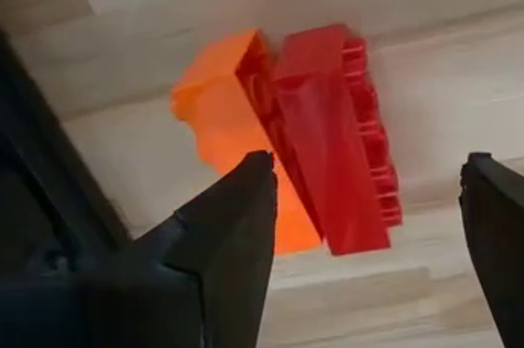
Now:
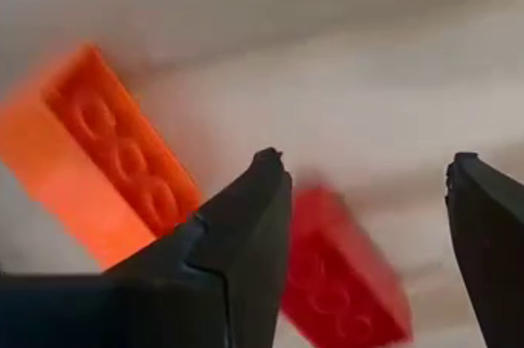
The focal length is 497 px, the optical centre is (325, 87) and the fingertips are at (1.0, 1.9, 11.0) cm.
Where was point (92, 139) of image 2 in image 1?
[262, 109]
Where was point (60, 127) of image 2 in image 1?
[244, 97]
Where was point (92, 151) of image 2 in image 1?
[263, 120]
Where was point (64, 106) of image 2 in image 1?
[243, 78]
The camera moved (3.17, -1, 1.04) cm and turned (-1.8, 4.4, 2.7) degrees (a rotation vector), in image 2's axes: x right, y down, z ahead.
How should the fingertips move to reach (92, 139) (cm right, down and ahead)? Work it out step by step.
Same point in image 1: (262, 109)
Lens distortion: small
Without the rotation = (262, 109) rotated by (1.8, -4.4, -2.7) degrees = (224, 97)
Disparity in x = 224 - 92 = 132 px
Pixels from centre = 224 - 325 = -101 px
Depth = (focal length × move right - pixels from centre × move ahead) / disparity = (497 × 3.17 - (-101) × 1.04) / 132 = (1575.49 - (-105.04)) / 132 = 1680.53 / 132 = 12.7 cm
Right of the camera = (x - centre x) × depth / focal length = (92 - 325) × 12.7 / 497 = -6.0 cm
Down from the camera = (y - centre y) × depth / focal length = (139 - 87) × 12.7 / 497 = 1.3 cm
From the fingertips = (right, down, depth) - fingertips = (-6.0, 1.3, 12.7) - (1.0, 1.9, 11.0) = (-7.0, -0.6, 1.7) cm
If I closed now, would that point be between the fingertips? no
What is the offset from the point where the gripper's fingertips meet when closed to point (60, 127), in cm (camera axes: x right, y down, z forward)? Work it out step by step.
Same point in image 1: (244, 97)
Lens distortion: small
Without the rotation = (244, 97) rotated by (1.8, -4.4, -2.7) degrees = (204, 86)
Disparity in x = 204 - 60 = 144 px
Pixels from centre = 204 - 325 = -121 px
Depth = (focal length × move right - pixels from centre × move ahead) / disparity = (497 × 3.17 - (-121) × 1.04) / 144 = (1575.49 - (-125.84)) / 144 = 1701.33 / 144 = 11.8 cm
Right of the camera = (x - centre x) × depth / focal length = (60 - 325) × 11.8 / 497 = -6.3 cm
Down from the camera = (y - centre y) × depth / focal length = (127 - 87) × 11.8 / 497 = 0.9 cm
From the fingertips = (right, down, depth) - fingertips = (-6.3, 0.9, 11.8) - (1.0, 1.9, 11.0) = (-7.3, -1.0, 0.8) cm
If I closed now, would that point be between the fingertips? no
